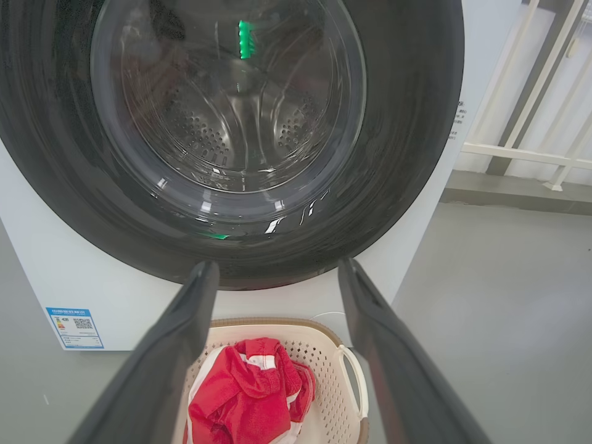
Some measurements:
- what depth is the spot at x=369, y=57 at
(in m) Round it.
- 0.30 meters
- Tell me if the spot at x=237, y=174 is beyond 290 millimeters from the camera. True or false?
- true
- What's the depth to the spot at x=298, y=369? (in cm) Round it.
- 51 centimeters
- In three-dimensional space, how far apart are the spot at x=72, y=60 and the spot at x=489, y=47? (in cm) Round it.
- 44 centimeters
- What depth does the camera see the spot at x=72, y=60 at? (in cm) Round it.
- 28 centimeters
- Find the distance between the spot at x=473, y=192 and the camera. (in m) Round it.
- 1.30 meters
